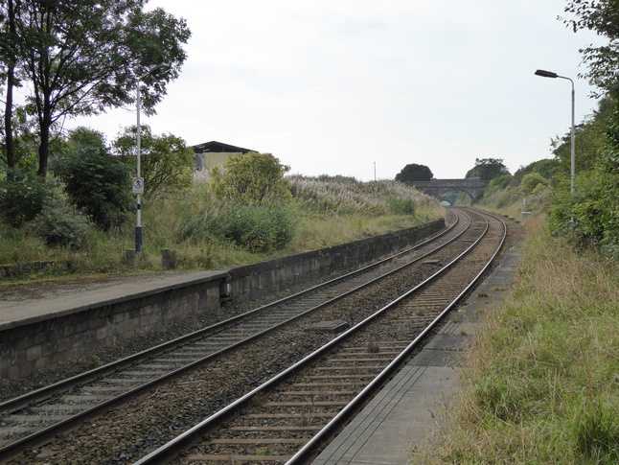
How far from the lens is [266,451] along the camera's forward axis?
5.52 m

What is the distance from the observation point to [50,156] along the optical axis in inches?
831

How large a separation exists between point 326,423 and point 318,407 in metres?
0.56

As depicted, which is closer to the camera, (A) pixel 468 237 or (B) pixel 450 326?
(B) pixel 450 326

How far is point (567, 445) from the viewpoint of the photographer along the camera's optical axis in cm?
417

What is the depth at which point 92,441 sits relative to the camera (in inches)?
235

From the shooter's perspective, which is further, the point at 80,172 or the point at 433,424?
the point at 80,172

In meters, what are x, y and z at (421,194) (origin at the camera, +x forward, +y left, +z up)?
(56.53, -10.97, 3.77)

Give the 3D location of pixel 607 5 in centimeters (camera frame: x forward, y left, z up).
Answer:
(1229, -637, 485)

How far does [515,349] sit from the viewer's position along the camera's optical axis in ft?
22.1

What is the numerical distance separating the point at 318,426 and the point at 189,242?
1240 centimetres

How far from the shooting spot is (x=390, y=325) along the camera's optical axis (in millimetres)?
11375

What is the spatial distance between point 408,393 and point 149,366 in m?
4.26

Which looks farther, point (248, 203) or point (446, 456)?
point (248, 203)

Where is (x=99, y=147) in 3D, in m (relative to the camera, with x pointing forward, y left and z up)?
(17.67, 6.46, 2.62)

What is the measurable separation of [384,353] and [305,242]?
1261 centimetres

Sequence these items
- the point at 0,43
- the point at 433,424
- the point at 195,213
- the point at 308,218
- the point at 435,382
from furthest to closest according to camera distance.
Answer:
the point at 308,218, the point at 195,213, the point at 0,43, the point at 435,382, the point at 433,424

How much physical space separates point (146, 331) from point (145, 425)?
200 inches

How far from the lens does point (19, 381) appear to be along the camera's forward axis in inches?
323

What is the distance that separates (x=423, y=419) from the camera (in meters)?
5.80

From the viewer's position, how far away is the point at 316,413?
6531 millimetres

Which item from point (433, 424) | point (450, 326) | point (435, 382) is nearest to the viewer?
point (433, 424)

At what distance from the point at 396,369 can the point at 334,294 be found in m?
7.33
